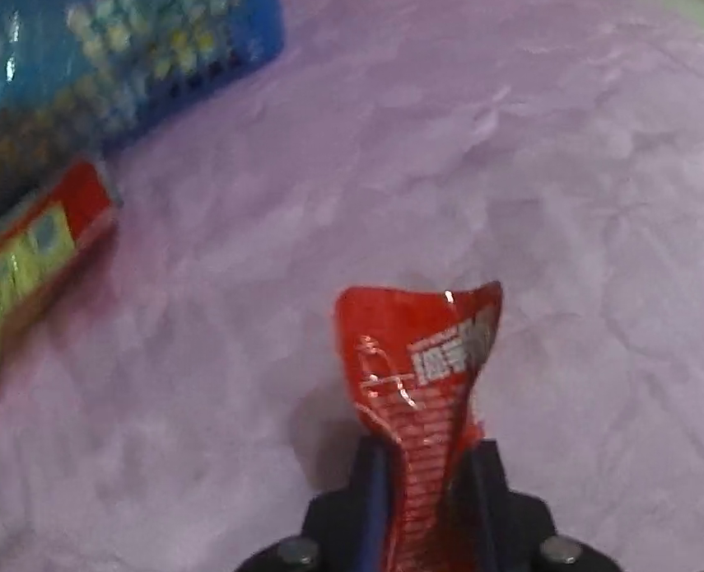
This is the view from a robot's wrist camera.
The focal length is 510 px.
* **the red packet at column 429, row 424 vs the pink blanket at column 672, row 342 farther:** the pink blanket
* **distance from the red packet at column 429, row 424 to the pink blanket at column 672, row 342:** 3.5 in
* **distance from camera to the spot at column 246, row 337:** 6.6 in
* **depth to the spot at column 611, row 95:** 8.0 in
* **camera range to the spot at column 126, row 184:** 8.8 in
